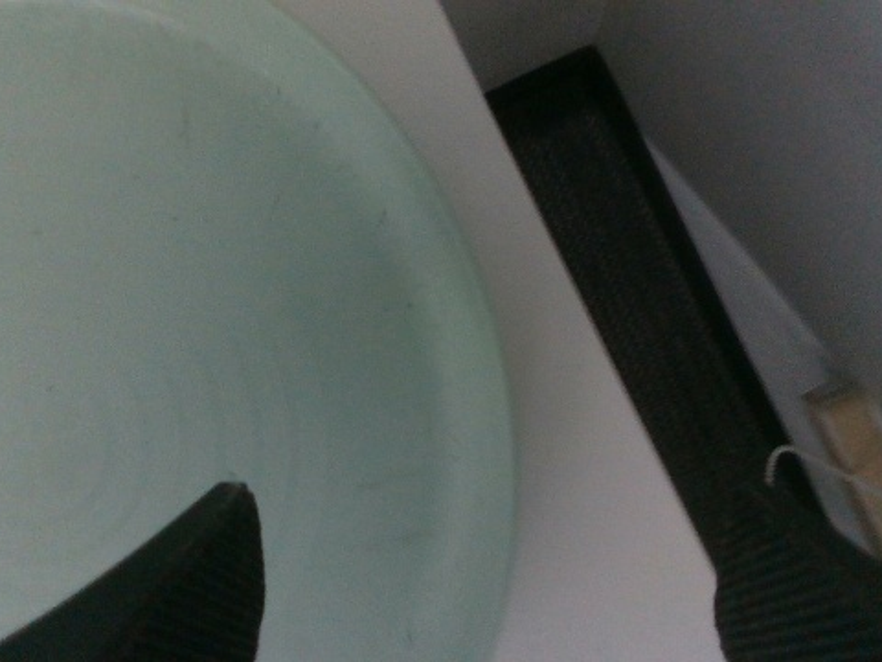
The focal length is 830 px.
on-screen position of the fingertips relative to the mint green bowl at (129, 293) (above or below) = Below.
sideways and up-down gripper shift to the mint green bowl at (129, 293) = Left: 0.07 meters / up: 0.02 meters.
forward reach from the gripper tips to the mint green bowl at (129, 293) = 0.06 meters.
